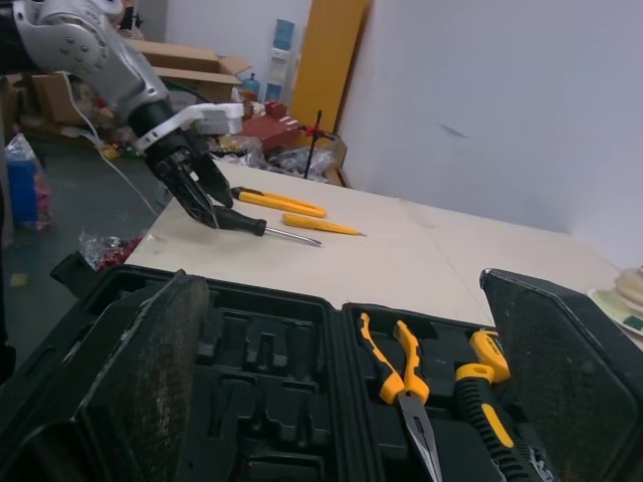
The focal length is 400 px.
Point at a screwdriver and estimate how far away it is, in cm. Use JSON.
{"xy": [231, 220], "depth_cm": 44.8}
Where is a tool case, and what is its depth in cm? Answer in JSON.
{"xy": [257, 391], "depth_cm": 25.4}
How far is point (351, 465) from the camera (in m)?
0.21
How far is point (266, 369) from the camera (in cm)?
27.6
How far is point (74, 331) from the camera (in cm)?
24.9
